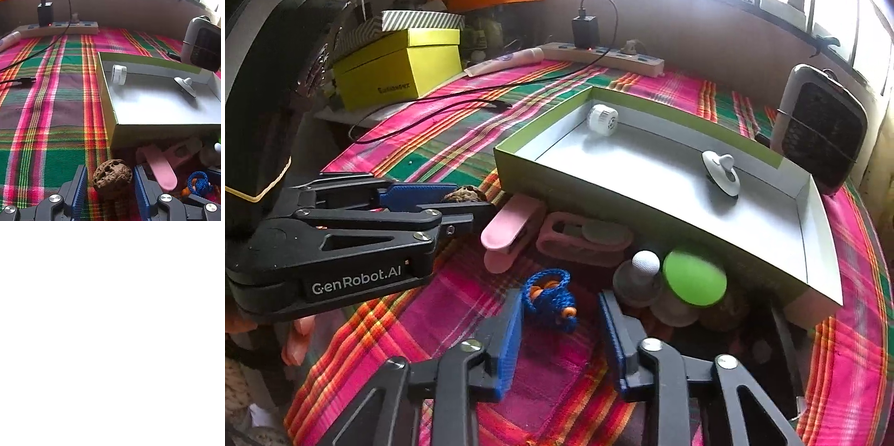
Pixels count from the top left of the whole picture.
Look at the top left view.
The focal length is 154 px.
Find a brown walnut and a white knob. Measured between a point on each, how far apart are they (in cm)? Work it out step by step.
Brown walnut: at (112, 179), depth: about 10.2 cm
White knob: at (186, 85), depth: about 21.1 cm
Offset in the image plane: about 15.6 cm
Depth offset = 21.1 - 10.2 = 10.9 cm
Straight-line distance = sqrt(offset in the image plane^2 + depth offset^2) = sqrt(15.6^2 + 10.9^2) = 19.0 cm
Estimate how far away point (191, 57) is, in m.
0.290
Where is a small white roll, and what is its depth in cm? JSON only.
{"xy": [119, 74], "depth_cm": 19.4}
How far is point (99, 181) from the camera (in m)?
0.105
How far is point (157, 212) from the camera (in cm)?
7.0
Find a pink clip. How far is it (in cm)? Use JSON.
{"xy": [160, 172], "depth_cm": 11.4}
